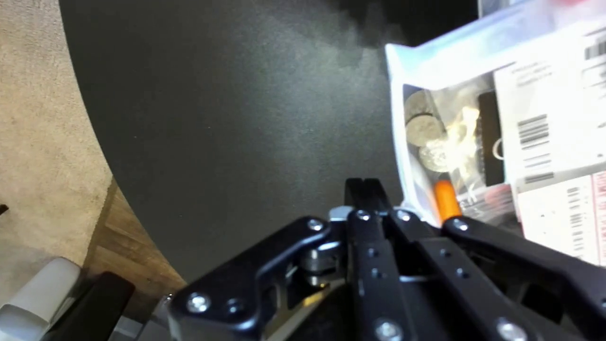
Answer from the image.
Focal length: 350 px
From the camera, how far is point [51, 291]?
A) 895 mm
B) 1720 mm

B) 1720 mm

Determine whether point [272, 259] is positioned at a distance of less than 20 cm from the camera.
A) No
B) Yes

B) Yes

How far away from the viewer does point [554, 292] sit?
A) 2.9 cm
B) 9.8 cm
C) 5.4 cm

B) 9.8 cm

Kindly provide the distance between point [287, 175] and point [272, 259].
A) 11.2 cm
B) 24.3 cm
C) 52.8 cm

B) 24.3 cm

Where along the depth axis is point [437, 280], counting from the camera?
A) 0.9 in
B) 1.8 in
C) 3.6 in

C) 3.6 in

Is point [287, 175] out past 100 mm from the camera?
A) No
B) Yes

B) Yes

